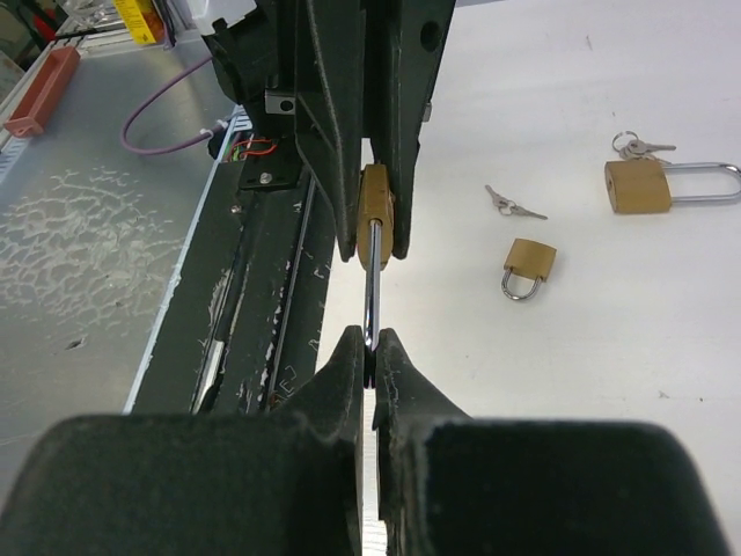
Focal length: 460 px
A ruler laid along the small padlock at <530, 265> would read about 0.054 m.
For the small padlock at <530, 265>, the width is 0.037 m.
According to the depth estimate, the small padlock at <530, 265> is 0.385 m from the camera.
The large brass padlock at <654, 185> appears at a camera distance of 0.399 m.
